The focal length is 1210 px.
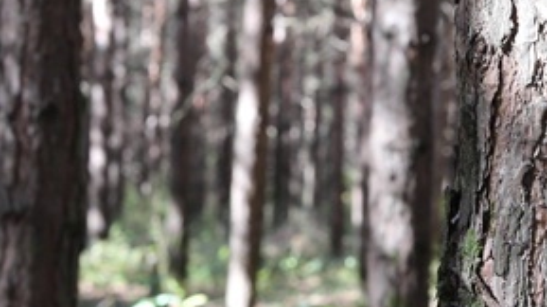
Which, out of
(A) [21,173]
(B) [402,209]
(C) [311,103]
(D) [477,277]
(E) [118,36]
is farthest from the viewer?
(C) [311,103]

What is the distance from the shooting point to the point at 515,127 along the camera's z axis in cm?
232

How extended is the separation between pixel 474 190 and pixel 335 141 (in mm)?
22776

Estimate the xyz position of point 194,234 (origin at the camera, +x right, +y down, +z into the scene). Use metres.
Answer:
(-1.90, 1.93, 29.40)

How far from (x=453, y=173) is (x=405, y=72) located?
4.56 metres

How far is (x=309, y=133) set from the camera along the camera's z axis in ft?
128

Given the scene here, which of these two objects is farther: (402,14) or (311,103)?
(311,103)

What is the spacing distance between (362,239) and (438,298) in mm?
14906

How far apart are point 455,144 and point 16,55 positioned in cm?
326

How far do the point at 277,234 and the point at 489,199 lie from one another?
27.2 meters

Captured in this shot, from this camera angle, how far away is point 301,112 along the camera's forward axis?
42.5 metres

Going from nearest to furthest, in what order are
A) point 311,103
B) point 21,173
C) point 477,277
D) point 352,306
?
1. point 477,277
2. point 21,173
3. point 352,306
4. point 311,103

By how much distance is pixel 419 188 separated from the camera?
23.1 feet

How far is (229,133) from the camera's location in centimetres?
3193

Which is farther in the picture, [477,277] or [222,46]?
[222,46]

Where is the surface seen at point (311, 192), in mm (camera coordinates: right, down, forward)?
(1104, 1130, 35256)

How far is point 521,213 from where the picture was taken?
2309 millimetres

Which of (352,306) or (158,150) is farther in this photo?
(158,150)

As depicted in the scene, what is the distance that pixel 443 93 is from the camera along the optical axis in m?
16.7

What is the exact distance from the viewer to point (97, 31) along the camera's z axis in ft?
69.5

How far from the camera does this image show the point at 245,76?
13.9 m

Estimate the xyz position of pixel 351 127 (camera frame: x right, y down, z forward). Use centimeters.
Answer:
(331, -109, 5157)

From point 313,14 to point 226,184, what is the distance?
8572 mm
